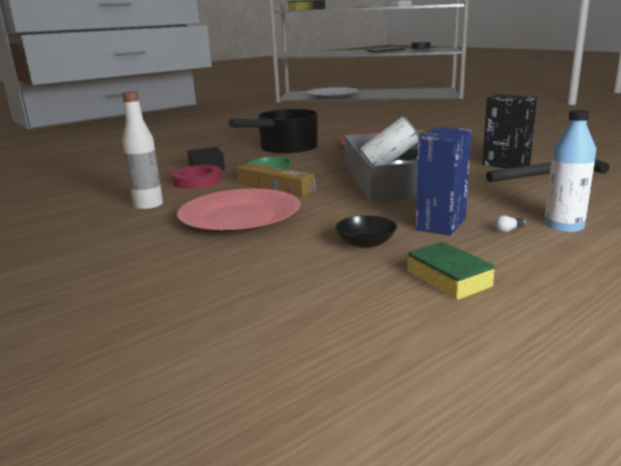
Could you check which is nearer to the camera, the surface at (90,90) or the plate seen at (238,209)?
The plate seen at (238,209)
How far away does the box seen at (277,179) sit from the point where this was shot, in inches?
Around 47.5 inches
Is the distance from the camera to the bottle seen at (140,156) greater than the distance to the surface at (541,141)?
No
